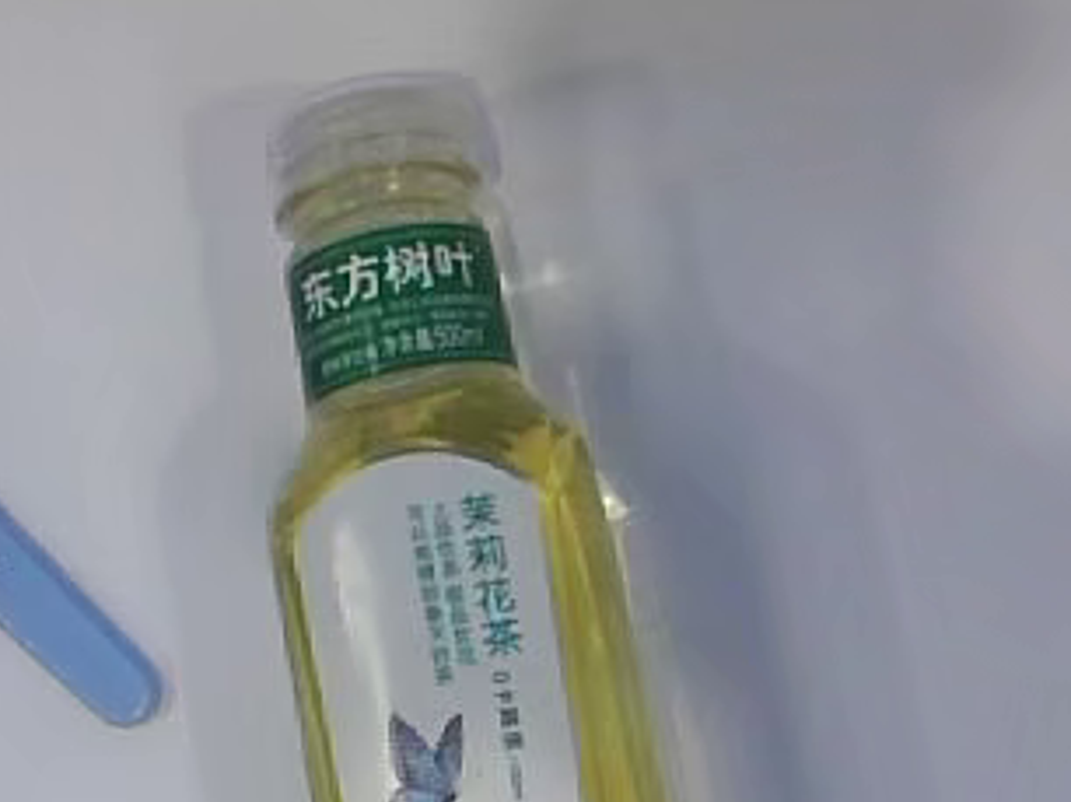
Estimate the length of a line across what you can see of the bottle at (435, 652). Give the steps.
Physical size ~ 5.9 cm
Edges: (294, 675), (626, 622)
Size in the image = sqrt((626 - 294)**2 + (675 - 622)**2) = 336 px
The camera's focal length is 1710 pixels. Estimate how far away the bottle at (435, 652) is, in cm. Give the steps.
Distance from the camera = focal length * physical size / size in the image = 1710 * 5.9 / 336 = 30.0 cm
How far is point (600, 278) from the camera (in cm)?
35.4
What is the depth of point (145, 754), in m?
0.364
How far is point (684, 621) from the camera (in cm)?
34.2
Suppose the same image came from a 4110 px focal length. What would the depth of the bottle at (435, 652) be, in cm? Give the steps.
Distance from the camera = focal length * physical size / size in the image = 4110 * 5.9 / 336 = 72.2 cm
